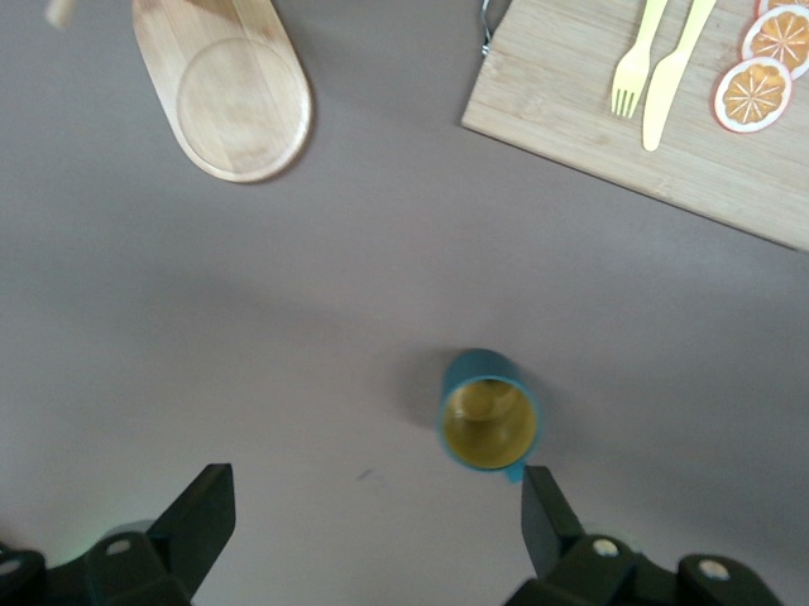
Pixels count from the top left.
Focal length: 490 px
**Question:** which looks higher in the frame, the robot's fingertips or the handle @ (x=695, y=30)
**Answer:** the handle @ (x=695, y=30)

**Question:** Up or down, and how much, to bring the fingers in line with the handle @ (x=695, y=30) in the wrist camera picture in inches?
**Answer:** up 10.6 in

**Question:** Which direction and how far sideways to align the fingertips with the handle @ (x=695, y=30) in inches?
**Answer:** right 9.7 in

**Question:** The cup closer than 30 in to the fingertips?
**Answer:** yes

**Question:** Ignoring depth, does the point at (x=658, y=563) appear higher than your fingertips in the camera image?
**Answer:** no

